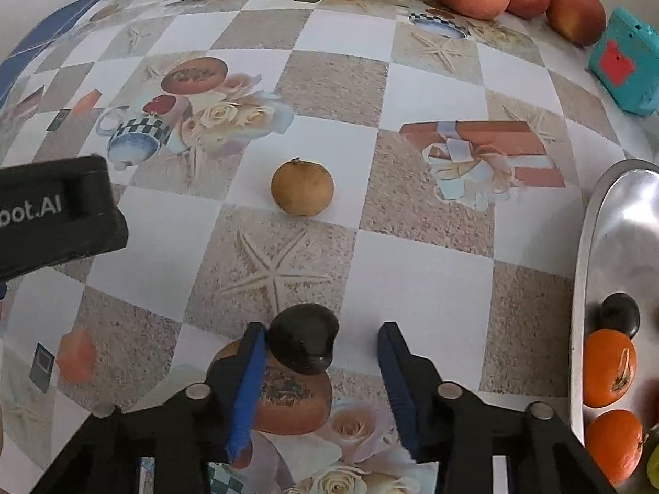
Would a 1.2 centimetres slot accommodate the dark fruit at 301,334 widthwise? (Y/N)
N
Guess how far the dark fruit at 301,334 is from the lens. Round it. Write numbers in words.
Eleven centimetres
